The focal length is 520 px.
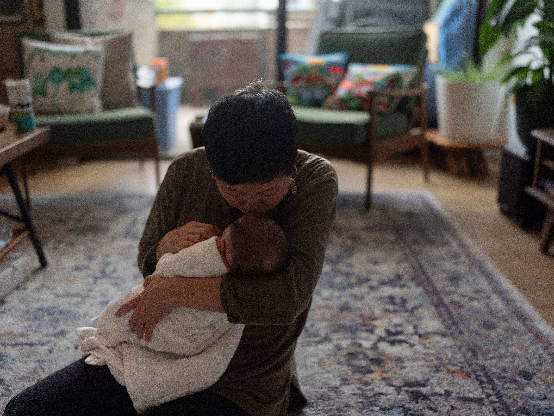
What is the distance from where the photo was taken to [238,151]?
37.9 inches

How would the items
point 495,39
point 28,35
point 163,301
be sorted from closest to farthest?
point 163,301 < point 495,39 < point 28,35

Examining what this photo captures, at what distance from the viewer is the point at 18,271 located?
7.11 ft

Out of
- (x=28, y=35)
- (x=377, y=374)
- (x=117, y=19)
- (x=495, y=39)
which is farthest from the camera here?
(x=117, y=19)

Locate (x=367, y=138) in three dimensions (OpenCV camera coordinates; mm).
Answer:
(516, -395, 2997)

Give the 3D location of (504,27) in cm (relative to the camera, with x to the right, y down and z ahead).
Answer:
(122, -97, 284)

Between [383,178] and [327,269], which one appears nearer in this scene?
[327,269]

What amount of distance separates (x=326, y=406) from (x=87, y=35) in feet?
10.1

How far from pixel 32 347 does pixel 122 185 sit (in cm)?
193

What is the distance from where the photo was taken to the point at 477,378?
1620mm

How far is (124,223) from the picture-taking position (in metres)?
2.87

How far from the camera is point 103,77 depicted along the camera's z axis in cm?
347

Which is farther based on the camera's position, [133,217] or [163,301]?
[133,217]

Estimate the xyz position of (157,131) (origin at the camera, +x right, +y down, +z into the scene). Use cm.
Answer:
(-94, -61, 413)

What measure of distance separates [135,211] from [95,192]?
1.67 feet

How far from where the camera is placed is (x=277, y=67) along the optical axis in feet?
14.3

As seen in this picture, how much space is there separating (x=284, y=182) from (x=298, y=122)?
6.39 feet

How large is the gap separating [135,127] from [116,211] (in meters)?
0.51

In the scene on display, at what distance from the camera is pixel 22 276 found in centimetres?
220

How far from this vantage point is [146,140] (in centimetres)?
313

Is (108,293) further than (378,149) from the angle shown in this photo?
No

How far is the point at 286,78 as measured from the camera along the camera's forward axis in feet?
11.8

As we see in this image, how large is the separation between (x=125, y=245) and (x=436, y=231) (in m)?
1.61
